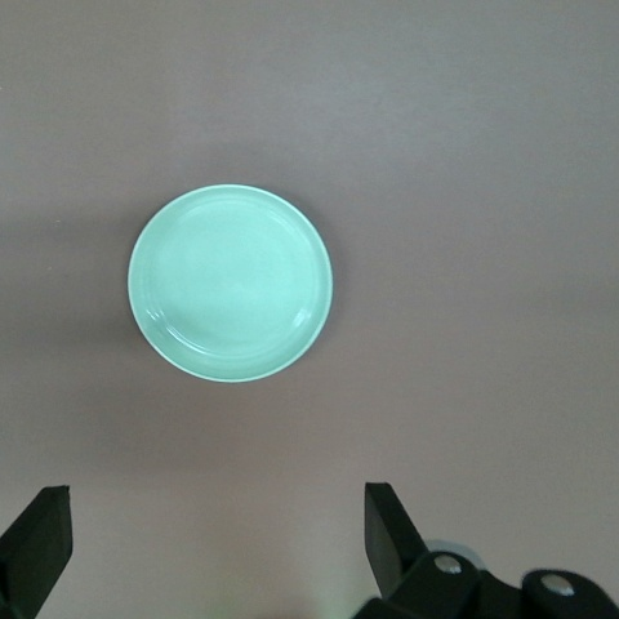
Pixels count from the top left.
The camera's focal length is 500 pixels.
The real-world width of the mint green plate @ <228, 277> is close to 20 cm.
From the viewpoint of this photo, the mint green plate @ <228, 277> is 51 cm away.
